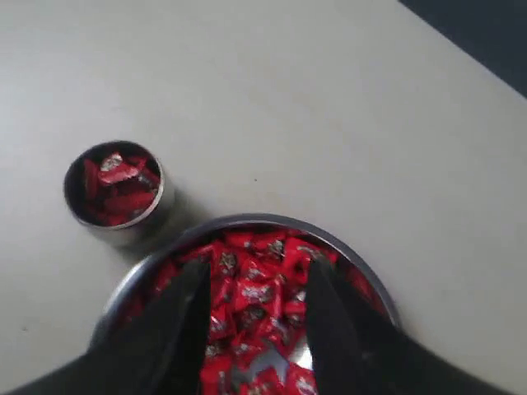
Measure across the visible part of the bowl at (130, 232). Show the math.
True span ≈ 8.1 cm
Edges: (81, 153), (157, 230)
Apparent span = sqrt((157 - 81)^2 + (230 - 153)^2) = 108 px
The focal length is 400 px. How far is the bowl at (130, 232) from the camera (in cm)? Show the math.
Distance from the camera = focal length * true span / apparent span = 400 * 8.1 / 108 = 30.0 cm
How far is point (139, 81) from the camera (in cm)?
38.9
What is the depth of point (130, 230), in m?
0.28
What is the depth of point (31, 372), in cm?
30.6
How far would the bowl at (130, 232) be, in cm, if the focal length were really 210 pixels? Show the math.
Distance from the camera = focal length * true span / apparent span = 210 * 8.1 / 108 = 15.8 cm
